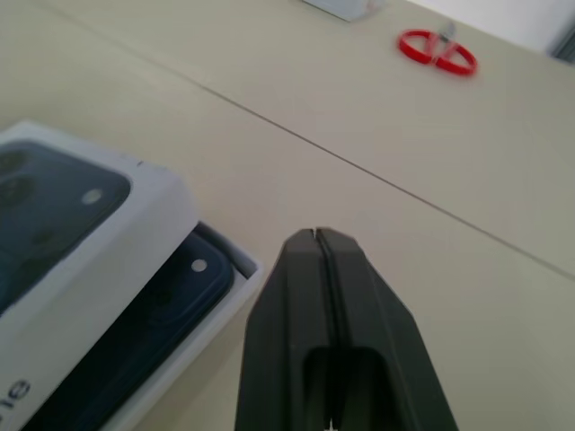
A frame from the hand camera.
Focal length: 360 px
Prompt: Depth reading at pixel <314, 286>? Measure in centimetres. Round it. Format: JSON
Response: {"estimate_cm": 7}

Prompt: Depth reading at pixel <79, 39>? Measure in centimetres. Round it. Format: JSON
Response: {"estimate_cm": 30}

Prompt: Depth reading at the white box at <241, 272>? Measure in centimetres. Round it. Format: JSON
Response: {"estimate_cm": 15}

